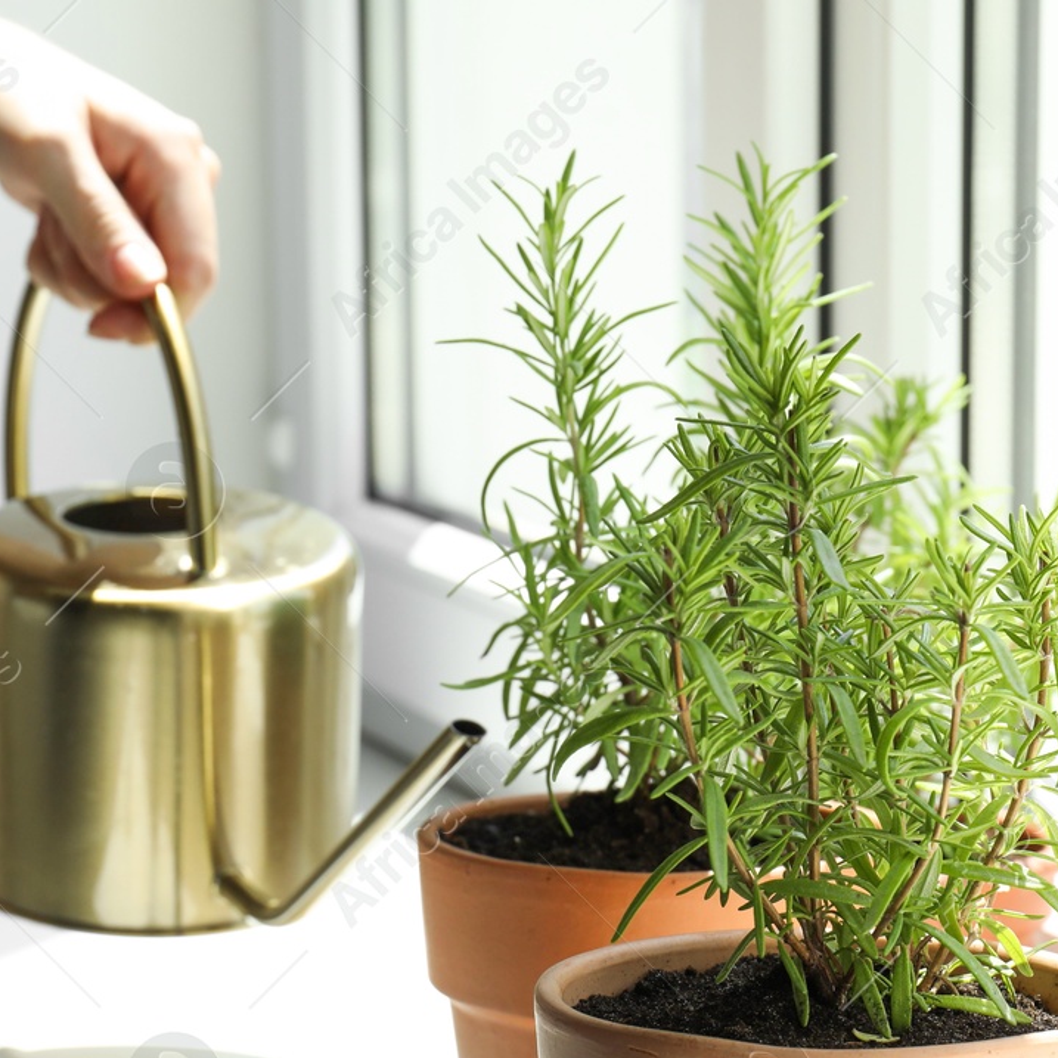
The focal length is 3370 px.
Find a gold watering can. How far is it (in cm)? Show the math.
Position in the image: (163, 689)
Endpoints: (40, 288), (214, 925)
Span in the image = sqrt((214 - 40)^2 + (925 - 288)^2) = 660 px
Actual span: about 22.5 cm
Distance = focal length * actual span / span in the image = 3370 * 22.5 / 660 = 114.9 cm
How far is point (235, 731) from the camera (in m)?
1.143
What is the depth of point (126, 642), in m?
1.120
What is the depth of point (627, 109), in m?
1.501
